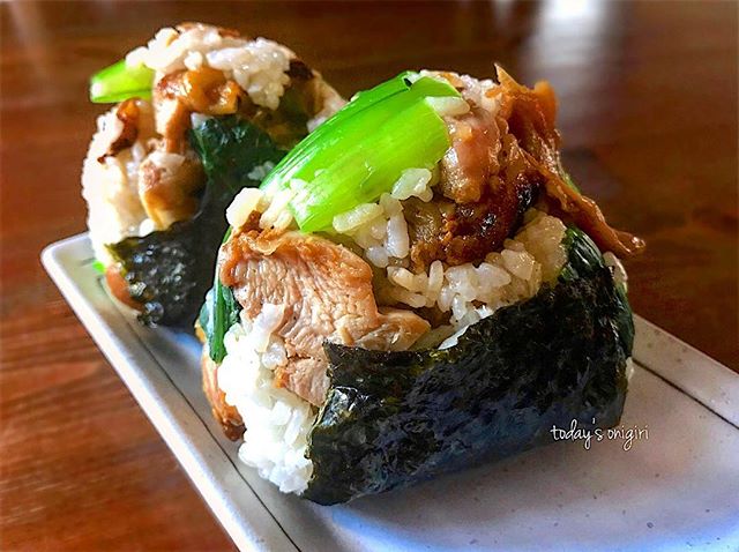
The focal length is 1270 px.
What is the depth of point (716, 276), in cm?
34.4
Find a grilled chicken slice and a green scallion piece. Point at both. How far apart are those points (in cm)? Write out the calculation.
Grilled chicken slice: pixel (312, 301), depth ≈ 24.7 cm
Green scallion piece: pixel (363, 149), depth ≈ 24.7 cm
Offset across the image ≈ 3.1 cm
Depth offset = 24.7 - 24.7 = 0.0 cm
Straight-line distance = sqrt(offset across the image^2 + depth offset^2) = sqrt(3.1^2 + 0.0^2) = 3.1 cm
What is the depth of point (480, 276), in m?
0.244
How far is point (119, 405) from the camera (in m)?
0.311
